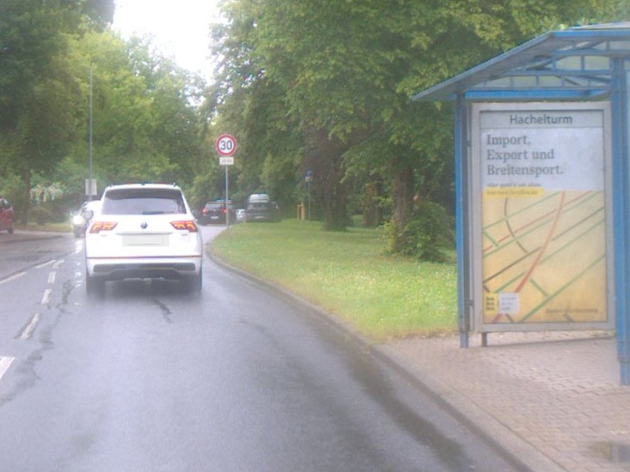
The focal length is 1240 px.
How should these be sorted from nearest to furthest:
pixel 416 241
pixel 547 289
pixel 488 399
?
pixel 488 399, pixel 547 289, pixel 416 241

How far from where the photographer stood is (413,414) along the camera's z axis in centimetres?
856

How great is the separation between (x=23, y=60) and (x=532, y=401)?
35.3 m

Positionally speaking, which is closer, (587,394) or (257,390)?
(587,394)

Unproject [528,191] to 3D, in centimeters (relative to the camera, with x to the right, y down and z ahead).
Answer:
(196, -40, 1154)

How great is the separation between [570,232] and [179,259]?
7.86 metres

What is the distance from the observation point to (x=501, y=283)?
1154 cm

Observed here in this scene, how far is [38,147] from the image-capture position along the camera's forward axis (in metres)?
64.4

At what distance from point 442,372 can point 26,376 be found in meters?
3.37

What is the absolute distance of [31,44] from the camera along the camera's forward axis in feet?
139

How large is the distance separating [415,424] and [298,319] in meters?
6.54

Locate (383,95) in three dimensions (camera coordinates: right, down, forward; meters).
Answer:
(1.31, -2.57, 23.90)

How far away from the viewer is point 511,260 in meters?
11.5

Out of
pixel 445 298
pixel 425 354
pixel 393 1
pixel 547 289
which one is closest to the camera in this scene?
pixel 425 354

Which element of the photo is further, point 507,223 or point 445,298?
point 445,298

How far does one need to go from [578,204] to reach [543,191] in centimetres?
35

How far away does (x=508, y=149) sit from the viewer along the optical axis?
37.7 feet

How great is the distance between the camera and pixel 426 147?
25603 millimetres

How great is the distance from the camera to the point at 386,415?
8486 mm

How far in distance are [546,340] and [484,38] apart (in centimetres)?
1239

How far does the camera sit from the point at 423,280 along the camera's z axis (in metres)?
17.8

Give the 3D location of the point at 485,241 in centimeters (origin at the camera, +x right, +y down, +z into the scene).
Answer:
(155, 4, 1148)

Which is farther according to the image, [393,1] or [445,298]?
[393,1]
